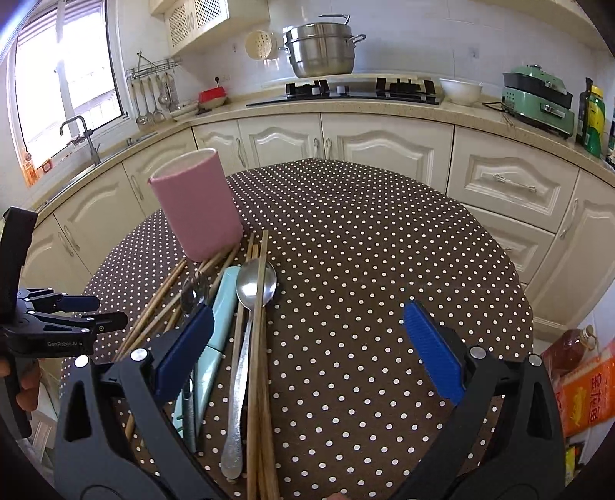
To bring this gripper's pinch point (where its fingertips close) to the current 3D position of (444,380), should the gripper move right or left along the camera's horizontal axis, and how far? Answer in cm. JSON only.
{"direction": "right", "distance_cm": 4.9}

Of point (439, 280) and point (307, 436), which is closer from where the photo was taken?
point (307, 436)

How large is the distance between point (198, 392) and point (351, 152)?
724 millimetres

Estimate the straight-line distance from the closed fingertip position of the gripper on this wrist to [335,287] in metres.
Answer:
0.080

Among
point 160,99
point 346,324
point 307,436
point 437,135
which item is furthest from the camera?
point 160,99

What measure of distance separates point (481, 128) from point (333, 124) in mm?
442

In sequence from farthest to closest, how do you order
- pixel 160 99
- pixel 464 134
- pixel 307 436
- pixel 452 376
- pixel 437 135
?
pixel 160 99, pixel 437 135, pixel 464 134, pixel 307 436, pixel 452 376

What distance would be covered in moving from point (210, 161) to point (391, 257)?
0.203 metres

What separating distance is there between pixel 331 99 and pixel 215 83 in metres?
1.439

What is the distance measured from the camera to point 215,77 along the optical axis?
4.844 feet

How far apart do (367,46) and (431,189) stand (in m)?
1.044

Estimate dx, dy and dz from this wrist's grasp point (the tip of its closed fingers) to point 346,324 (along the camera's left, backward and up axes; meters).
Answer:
(-0.028, -0.046, -0.031)

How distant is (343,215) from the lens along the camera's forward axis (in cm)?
29.1

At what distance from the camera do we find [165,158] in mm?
1021

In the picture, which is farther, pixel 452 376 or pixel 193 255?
pixel 193 255

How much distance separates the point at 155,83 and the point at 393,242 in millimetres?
1895

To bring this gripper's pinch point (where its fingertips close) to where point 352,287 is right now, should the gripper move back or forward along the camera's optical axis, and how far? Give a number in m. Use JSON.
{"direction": "forward", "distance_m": 0.074}

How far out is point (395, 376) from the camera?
5.26 inches

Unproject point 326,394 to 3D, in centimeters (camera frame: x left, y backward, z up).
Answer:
(-1.1, -13.2, -10.4)

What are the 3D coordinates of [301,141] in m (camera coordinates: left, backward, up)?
(0.026, -0.786, 0.336)

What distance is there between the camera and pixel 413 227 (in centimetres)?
25.4

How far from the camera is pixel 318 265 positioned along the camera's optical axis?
231mm

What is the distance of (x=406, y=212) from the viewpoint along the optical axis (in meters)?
0.278

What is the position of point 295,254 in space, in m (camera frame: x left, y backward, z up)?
(0.014, -0.247, -0.017)

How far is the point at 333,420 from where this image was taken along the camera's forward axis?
0.117m

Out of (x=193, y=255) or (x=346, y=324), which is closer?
(x=346, y=324)

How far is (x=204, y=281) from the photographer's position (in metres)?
0.220
